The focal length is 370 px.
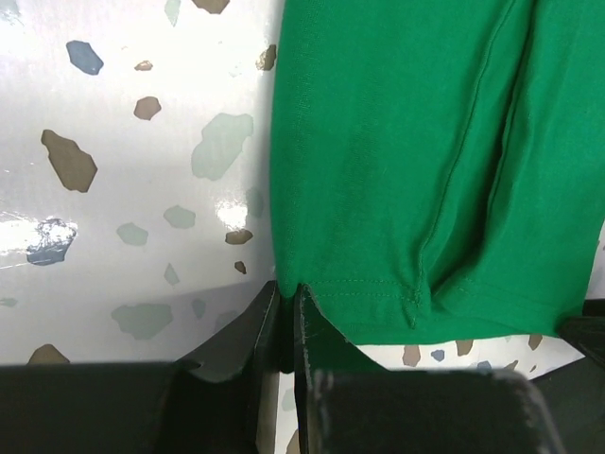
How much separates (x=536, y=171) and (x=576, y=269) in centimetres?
7.9

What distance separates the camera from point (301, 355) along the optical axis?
0.261ft

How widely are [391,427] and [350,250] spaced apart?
5.13 inches

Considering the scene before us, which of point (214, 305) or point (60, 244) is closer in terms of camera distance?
point (60, 244)

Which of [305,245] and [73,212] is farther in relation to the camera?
[305,245]

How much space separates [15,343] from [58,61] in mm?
88

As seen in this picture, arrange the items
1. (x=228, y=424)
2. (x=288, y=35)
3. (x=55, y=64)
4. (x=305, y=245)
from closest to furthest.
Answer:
(x=228, y=424) < (x=55, y=64) < (x=288, y=35) < (x=305, y=245)

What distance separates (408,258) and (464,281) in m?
0.038

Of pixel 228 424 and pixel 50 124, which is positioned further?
pixel 50 124

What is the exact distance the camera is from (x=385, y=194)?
0.160 meters

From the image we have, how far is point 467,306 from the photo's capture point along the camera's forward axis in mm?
193

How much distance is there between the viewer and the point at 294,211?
0.473 ft

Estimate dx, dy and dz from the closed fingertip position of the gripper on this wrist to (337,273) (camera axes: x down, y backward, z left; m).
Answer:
(-0.005, -0.013, -0.021)

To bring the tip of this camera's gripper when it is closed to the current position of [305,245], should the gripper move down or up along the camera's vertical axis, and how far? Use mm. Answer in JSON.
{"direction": "up", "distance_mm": 18}

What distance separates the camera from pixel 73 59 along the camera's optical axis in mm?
105

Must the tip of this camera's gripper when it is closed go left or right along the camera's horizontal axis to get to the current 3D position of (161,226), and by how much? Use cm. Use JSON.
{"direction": "left", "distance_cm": 4.3}

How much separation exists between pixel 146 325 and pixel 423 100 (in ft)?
0.471

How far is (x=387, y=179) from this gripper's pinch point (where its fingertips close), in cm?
6.3

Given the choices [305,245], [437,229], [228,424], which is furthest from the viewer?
[437,229]

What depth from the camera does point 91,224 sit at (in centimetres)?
11.8

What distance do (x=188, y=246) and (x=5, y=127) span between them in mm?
62

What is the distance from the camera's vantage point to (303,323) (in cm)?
9.8

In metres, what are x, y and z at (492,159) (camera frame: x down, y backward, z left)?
(-0.036, -0.184, -0.093)

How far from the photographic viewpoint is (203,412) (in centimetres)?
4.1

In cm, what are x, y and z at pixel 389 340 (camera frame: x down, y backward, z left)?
(5.4, -17.8, -3.9)

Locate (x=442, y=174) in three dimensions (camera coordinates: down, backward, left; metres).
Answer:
(-0.026, -0.171, -0.063)

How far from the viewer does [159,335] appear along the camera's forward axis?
136 mm
